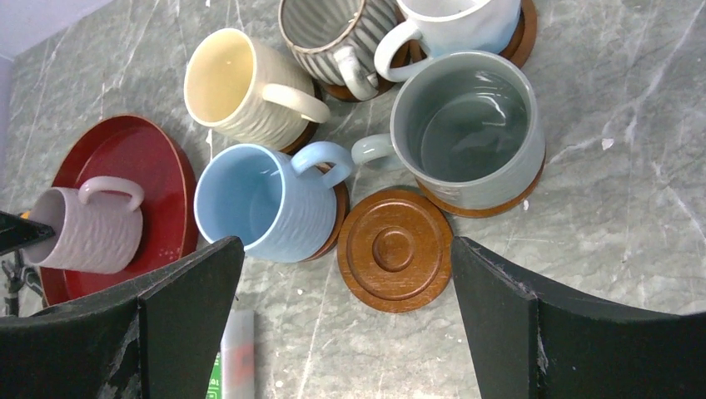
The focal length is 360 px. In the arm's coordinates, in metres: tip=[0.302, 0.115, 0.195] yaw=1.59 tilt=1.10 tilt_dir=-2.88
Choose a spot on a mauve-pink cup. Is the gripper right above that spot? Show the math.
Mauve-pink cup: pixel (87, 233)
Where the gripper would land: (445, 253)
Error right in the image ≈ -0.385 m
Error up in the image ≈ 0.021 m
Image right, in the arm's axes = (cos(yaw), sin(yaw)) = (cos(1.59), sin(1.59)) = (-0.019, 1.000)
Image up, in the arm's axes = (-sin(yaw), cos(yaw)) = (-1.000, -0.019)
Move = error right · image right + error up · image up = -0.385 · (-0.019, 1.000) + 0.021 · (-1.000, -0.019) = (-0.014, -0.385) m
New position = tip + move = (0.302, 0.115) + (-0.014, -0.385) = (0.288, -0.270) m
Distance to move = √((-0.014)² + (-0.385)²) = 0.385 m
Lined up (within 0.02 m)? 0.385 ≥ 0.02, so no
